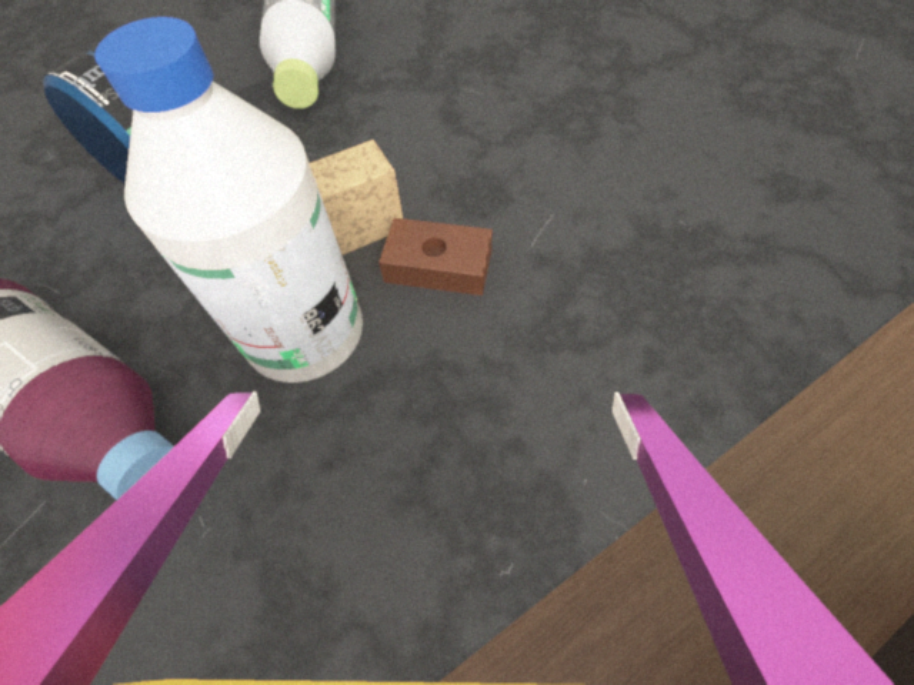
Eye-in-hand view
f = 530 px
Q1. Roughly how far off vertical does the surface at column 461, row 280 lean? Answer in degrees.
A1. 1°.

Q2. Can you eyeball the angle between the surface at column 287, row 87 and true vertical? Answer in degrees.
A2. 0°.

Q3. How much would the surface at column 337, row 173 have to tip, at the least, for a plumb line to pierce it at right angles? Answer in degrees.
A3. 0°.

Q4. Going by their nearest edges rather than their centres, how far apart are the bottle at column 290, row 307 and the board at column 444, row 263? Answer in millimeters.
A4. 20 millimetres.

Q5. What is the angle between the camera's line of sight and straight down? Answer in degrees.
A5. 30°.

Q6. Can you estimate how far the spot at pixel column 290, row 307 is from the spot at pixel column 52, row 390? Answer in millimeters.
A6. 105 millimetres.

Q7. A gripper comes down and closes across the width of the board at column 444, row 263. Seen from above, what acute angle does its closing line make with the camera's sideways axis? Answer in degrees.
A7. 75°.

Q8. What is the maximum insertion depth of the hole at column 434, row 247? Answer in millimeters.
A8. 7 millimetres.

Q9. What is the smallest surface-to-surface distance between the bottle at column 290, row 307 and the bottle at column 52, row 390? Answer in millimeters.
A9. 44 millimetres.

